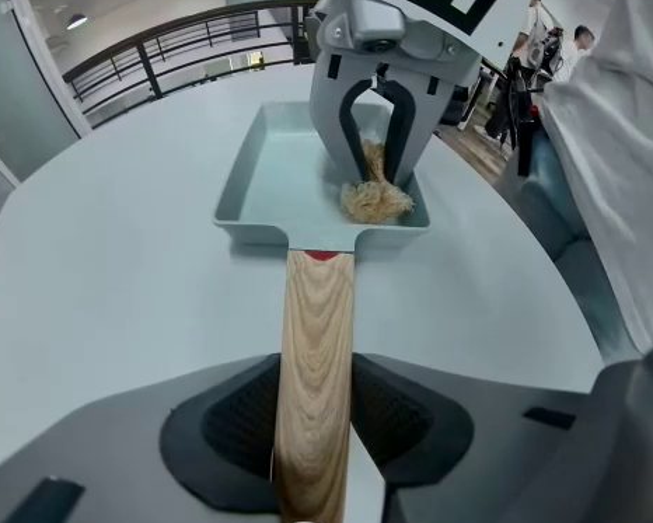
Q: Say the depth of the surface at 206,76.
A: I'd estimate 148.9 centimetres.
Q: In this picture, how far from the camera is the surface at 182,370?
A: The depth is 11.8 centimetres.
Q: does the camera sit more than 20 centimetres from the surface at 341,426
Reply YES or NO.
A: NO
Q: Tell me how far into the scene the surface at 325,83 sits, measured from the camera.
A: 10.8 centimetres or so.
